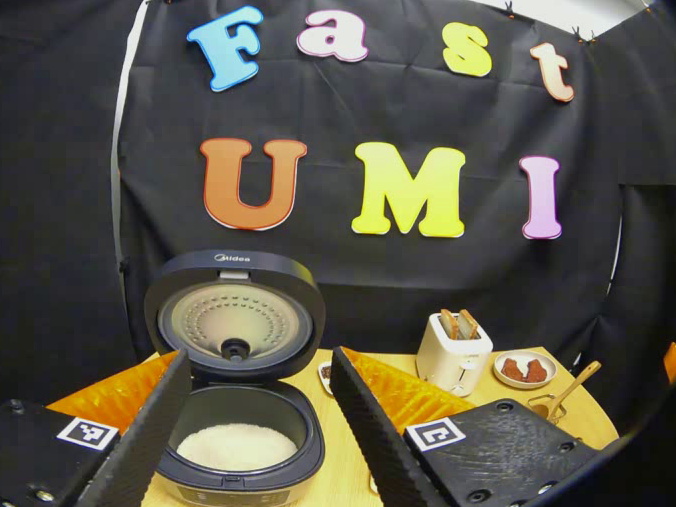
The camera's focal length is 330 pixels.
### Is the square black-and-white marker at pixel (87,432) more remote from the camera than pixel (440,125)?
no

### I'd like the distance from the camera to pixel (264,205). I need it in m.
Around 0.871 metres.

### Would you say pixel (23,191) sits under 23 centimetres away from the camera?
no

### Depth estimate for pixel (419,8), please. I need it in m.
That's 0.733 metres.

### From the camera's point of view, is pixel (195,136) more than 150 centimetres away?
no

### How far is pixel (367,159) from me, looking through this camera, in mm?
I'd estimate 843 millimetres.

